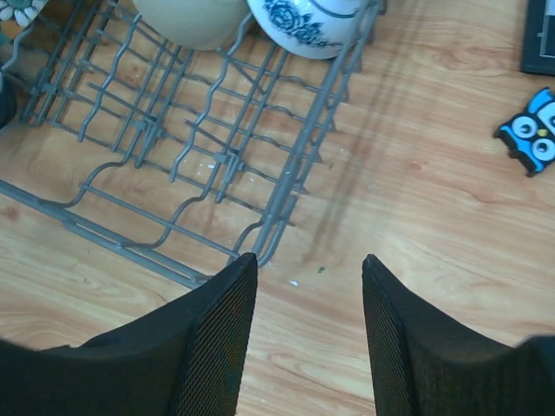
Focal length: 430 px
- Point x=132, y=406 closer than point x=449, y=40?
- Yep.
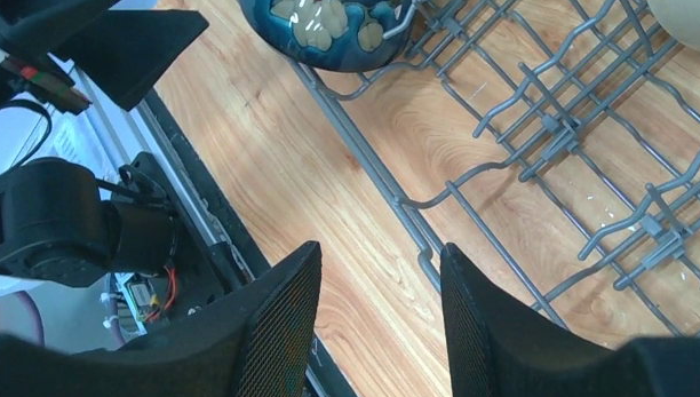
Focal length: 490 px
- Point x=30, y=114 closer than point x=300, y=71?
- Nope.
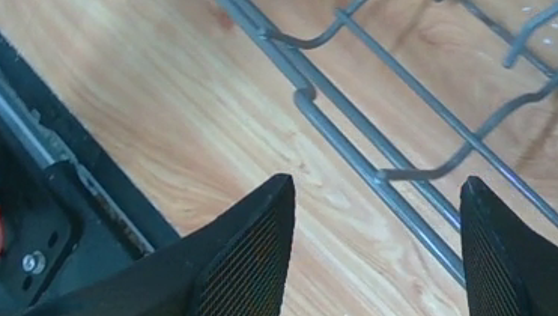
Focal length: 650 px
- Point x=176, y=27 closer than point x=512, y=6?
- Nope.
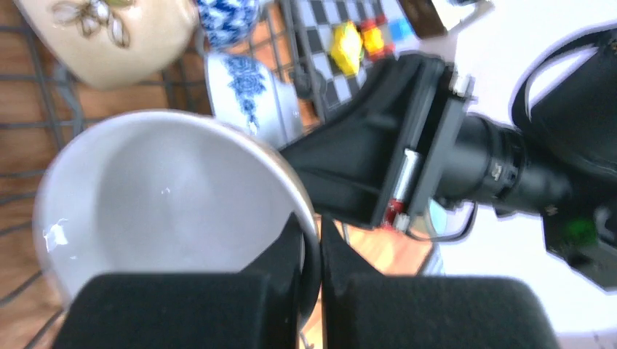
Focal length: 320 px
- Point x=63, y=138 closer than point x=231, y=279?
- Nope.
